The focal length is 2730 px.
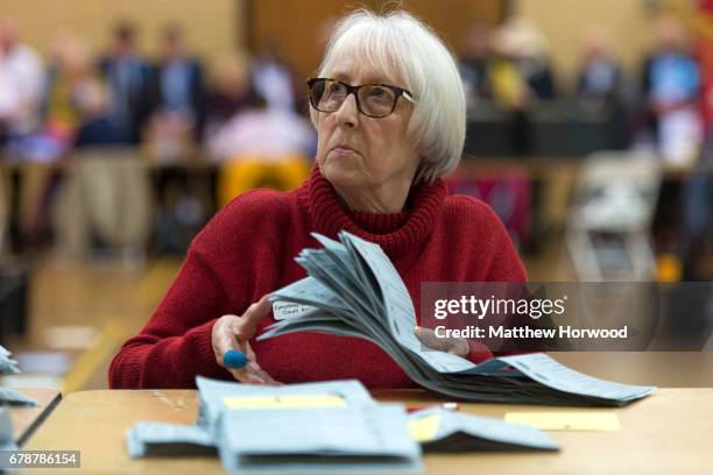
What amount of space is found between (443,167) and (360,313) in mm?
1260

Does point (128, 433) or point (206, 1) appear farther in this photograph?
point (206, 1)

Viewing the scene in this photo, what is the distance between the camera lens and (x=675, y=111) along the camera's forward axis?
966 inches

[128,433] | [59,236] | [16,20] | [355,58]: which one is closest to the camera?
[128,433]

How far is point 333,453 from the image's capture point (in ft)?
10.2

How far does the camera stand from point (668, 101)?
25.0 m

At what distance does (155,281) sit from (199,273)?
47.7 ft

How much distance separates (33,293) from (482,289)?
548 inches

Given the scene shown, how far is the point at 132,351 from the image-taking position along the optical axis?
477cm

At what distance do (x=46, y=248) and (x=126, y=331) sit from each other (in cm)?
1079

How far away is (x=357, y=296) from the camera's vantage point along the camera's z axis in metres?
3.89

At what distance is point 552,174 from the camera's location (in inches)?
941

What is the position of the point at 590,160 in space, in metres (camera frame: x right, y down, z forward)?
(1.90, -0.63, 22.20)

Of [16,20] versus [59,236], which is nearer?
[59,236]

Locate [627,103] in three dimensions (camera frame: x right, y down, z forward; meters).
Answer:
(2.50, -1.24, 25.17)

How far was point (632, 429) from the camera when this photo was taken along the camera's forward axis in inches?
148

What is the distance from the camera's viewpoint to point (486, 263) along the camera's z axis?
502 cm

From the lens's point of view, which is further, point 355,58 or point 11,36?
point 11,36

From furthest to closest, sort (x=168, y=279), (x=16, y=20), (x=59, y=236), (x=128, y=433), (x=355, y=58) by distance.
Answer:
(x=16, y=20)
(x=59, y=236)
(x=168, y=279)
(x=355, y=58)
(x=128, y=433)

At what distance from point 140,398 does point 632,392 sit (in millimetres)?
741

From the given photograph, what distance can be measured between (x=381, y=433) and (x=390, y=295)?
0.72 metres

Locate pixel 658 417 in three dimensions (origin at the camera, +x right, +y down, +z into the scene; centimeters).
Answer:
(43, 26, 390)

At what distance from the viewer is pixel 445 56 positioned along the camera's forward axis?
15.9ft
